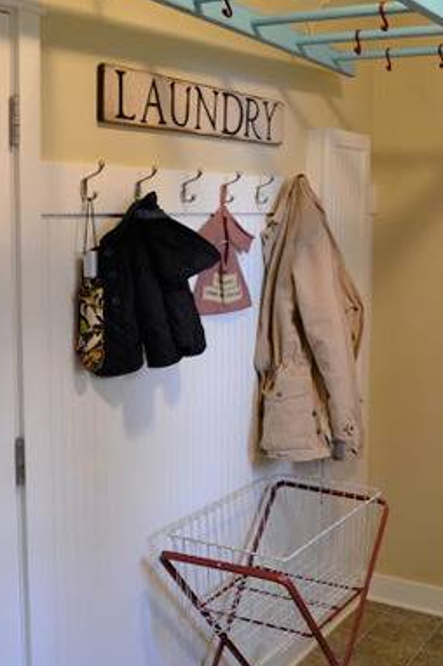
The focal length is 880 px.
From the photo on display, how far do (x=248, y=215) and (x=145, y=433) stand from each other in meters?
0.79

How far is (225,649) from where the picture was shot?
9.15 feet

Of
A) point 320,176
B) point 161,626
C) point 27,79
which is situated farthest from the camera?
point 320,176

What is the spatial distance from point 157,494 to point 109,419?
32cm

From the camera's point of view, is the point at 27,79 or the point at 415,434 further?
the point at 415,434

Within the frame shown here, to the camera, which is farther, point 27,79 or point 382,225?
point 382,225

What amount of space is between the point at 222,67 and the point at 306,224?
59 centimetres

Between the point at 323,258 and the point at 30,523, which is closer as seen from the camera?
the point at 30,523

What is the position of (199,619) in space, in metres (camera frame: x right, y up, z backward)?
(-0.06, -0.84, -2.62)

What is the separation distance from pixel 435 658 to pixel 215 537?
112 centimetres

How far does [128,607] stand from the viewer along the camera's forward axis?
2.33 m

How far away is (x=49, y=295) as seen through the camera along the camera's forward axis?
1.98 m

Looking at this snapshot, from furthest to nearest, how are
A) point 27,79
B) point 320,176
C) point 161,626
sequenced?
point 320,176 > point 161,626 > point 27,79

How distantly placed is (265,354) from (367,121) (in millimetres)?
1215

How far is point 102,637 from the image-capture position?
2.25 m

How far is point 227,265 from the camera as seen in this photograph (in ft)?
8.55

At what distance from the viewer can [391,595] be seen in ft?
12.1

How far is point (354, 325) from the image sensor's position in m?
3.15

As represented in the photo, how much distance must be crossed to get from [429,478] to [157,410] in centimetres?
161

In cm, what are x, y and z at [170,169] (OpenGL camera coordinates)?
(-14, 44, -233)

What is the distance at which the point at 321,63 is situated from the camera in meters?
2.63

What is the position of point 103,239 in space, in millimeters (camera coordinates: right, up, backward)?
(-279, 222, -2076)

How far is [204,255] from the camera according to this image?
2231mm
